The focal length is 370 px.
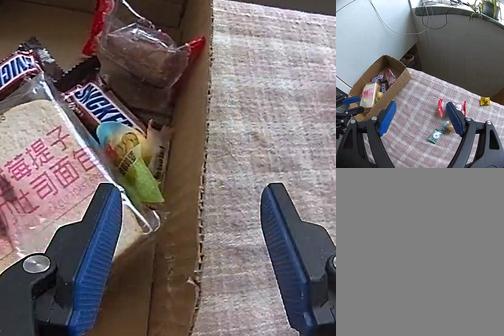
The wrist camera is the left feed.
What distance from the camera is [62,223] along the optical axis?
0.169m

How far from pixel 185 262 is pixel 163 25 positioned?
0.185 m

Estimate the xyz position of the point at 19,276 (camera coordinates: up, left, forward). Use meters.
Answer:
(-0.026, 0.034, 0.079)

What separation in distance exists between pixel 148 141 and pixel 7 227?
0.303 feet

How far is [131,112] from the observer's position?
22.4 cm

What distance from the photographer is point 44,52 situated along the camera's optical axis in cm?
23.1

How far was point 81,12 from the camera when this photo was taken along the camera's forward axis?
26.5 cm

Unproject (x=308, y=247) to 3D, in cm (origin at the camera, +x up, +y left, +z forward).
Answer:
(-2.0, -3.3, 8.2)

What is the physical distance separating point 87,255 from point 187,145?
11.9cm

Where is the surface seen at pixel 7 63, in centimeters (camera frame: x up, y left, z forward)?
(6.2, 10.3, 21.4)

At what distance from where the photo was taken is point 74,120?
7.55 inches

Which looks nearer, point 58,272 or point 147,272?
point 58,272

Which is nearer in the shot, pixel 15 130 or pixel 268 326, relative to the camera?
pixel 15 130

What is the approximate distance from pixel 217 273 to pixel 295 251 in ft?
0.470

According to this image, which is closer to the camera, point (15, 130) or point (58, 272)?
point (58, 272)

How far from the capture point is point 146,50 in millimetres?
209

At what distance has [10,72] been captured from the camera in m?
0.212

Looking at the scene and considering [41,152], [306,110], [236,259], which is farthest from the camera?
[306,110]

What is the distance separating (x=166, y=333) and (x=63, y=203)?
7.8 centimetres

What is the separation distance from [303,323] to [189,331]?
8.6 cm

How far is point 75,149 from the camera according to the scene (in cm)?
17.9

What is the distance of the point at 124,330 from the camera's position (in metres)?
0.192

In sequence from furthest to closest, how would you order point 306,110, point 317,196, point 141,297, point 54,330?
1. point 306,110
2. point 317,196
3. point 141,297
4. point 54,330
